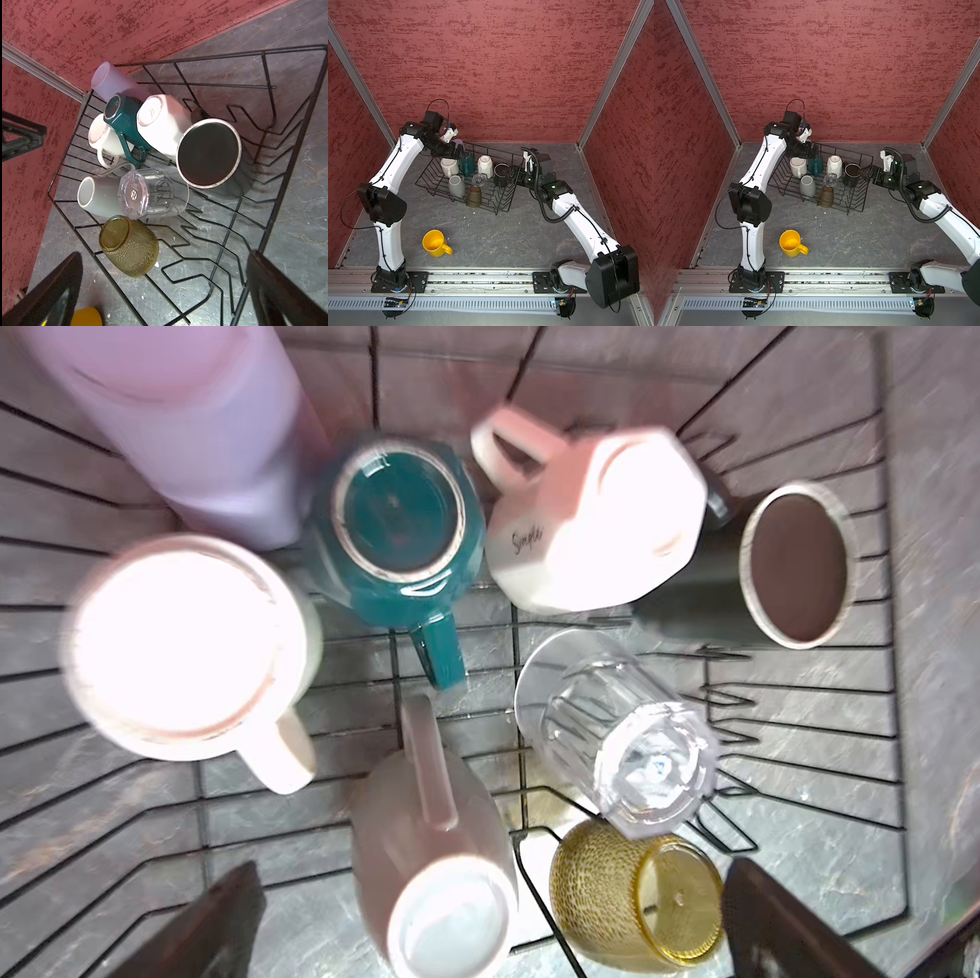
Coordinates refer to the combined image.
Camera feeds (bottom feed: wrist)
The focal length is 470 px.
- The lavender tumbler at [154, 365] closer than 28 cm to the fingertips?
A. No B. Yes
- B.
